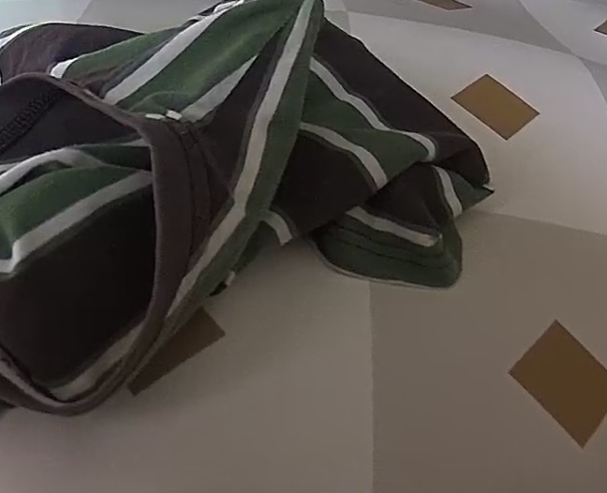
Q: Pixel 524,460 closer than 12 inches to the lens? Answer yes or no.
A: Yes.
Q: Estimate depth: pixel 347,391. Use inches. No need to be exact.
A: 10
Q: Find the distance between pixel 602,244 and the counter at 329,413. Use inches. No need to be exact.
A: 7
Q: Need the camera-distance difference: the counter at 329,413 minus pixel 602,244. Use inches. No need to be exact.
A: -4
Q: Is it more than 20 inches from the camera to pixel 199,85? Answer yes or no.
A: No.
